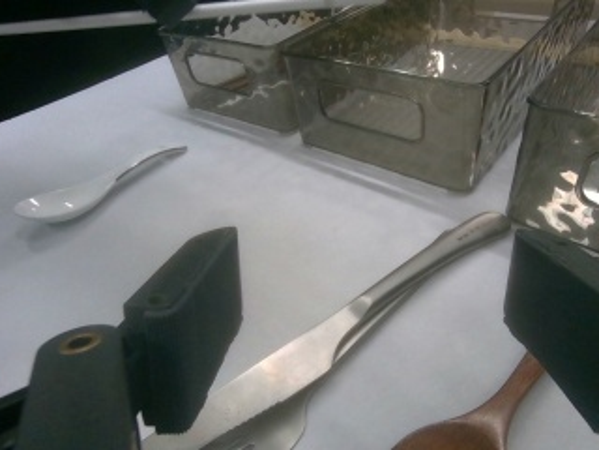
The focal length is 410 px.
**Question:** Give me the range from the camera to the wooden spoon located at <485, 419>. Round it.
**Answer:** 15 centimetres

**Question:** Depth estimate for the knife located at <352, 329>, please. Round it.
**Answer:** 20 centimetres

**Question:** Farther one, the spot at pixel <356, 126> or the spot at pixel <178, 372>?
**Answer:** The spot at pixel <356, 126>

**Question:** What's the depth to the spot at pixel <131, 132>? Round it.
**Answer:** 41 centimetres

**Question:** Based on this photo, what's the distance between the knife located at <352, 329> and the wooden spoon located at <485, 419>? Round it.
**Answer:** 7 centimetres

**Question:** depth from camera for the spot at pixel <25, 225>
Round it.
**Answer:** 32 centimetres

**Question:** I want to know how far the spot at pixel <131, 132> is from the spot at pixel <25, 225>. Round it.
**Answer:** 14 centimetres

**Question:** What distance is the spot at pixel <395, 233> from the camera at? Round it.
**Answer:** 25 centimetres

